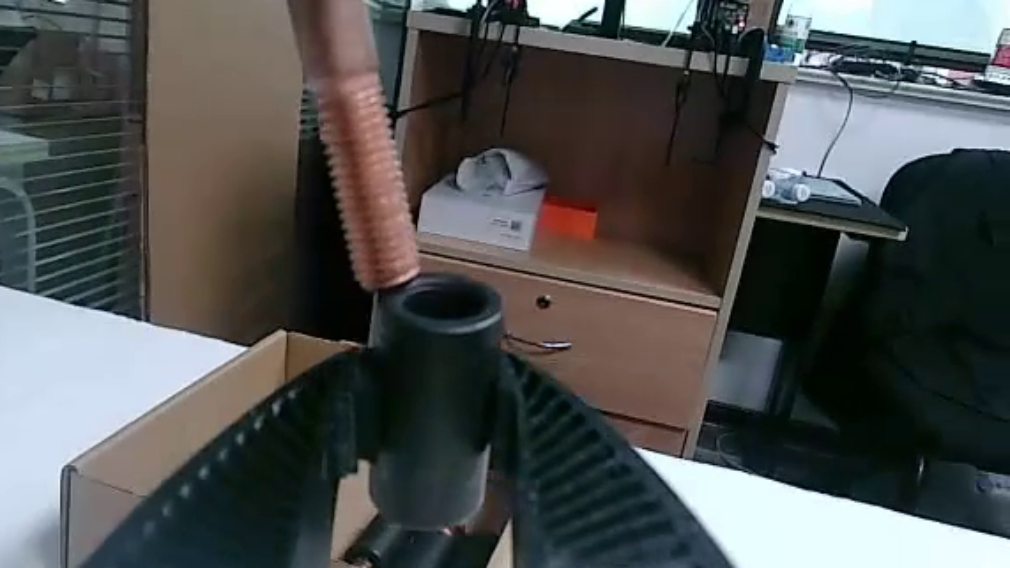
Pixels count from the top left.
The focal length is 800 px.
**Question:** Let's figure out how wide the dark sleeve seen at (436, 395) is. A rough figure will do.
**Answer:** 2 cm.

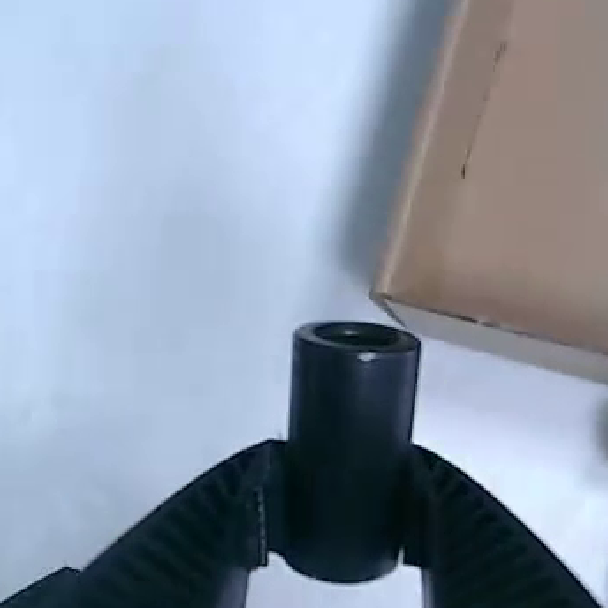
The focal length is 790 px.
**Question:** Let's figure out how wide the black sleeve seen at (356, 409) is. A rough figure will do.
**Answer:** 2 cm.

